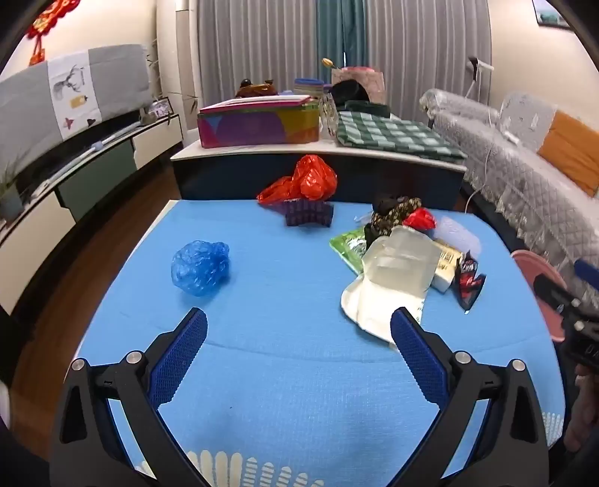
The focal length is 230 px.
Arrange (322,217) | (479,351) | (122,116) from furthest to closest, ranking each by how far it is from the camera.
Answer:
(122,116), (322,217), (479,351)

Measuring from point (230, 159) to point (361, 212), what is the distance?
257mm

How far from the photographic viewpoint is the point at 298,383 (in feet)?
0.622

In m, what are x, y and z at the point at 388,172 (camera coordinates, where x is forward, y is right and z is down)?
(0.371, 0.155, -0.127)

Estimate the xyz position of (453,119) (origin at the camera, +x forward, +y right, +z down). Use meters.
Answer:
(1.072, 0.980, -0.800)

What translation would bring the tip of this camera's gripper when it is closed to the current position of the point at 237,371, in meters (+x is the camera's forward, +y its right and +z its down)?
(0.066, -0.061, 0.090)

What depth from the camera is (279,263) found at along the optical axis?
1.016 ft

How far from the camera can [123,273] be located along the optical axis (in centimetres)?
28.5

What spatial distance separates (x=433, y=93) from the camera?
1242 millimetres

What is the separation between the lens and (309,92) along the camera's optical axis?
28.87 inches

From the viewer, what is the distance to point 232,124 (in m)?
0.382

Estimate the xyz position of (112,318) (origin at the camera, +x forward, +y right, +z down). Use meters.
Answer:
(0.223, -0.253, 0.100)

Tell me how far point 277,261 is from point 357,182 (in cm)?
20.4

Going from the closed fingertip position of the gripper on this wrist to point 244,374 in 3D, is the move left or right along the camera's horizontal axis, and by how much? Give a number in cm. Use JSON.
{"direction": "left", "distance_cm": 5.4}

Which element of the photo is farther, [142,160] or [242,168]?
[142,160]

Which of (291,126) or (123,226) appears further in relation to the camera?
(123,226)

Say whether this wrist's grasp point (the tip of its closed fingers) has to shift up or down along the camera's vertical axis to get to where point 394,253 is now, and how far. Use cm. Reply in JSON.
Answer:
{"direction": "up", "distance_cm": 2.4}

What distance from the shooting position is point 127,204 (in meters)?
1.177

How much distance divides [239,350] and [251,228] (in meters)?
0.207

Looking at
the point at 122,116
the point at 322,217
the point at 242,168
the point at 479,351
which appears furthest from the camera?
the point at 122,116

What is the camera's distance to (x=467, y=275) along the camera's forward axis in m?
0.242

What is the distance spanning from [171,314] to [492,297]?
1.430 feet

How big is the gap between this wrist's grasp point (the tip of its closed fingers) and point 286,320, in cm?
12.4

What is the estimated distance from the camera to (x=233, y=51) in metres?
1.526

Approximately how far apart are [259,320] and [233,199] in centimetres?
28.2

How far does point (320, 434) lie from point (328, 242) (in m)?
0.256
